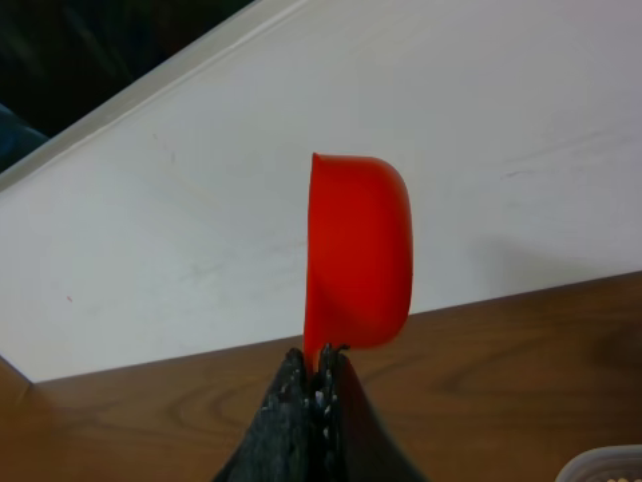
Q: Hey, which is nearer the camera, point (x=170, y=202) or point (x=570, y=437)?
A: Point (x=570, y=437)
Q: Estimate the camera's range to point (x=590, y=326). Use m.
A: 0.411 m
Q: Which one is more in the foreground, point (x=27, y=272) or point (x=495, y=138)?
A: Point (x=495, y=138)
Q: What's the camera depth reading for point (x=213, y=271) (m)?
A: 0.577 m
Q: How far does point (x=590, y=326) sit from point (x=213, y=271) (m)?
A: 0.430 m
